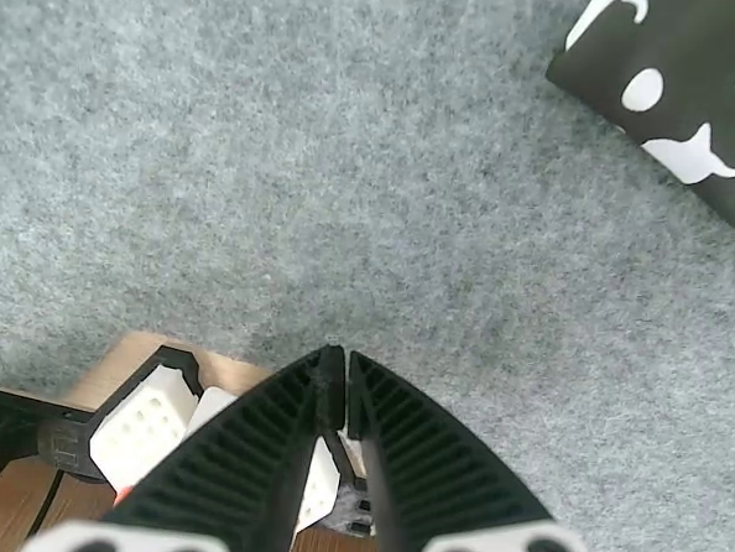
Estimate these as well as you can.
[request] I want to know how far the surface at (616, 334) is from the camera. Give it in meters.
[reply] 0.209 meters or so.
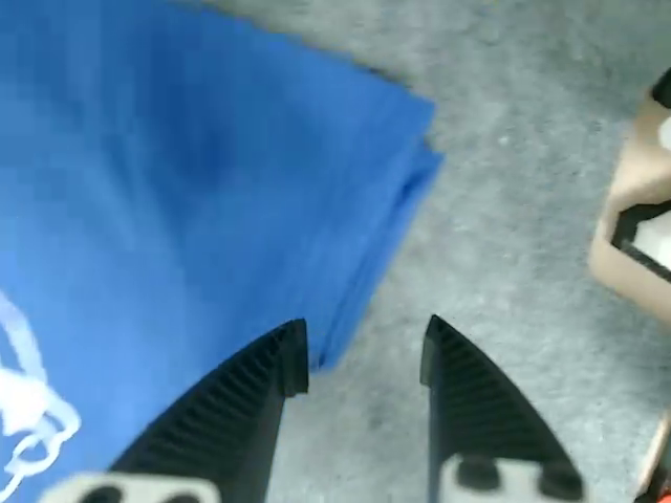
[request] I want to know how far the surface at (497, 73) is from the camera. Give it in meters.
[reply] 0.159 meters or so.
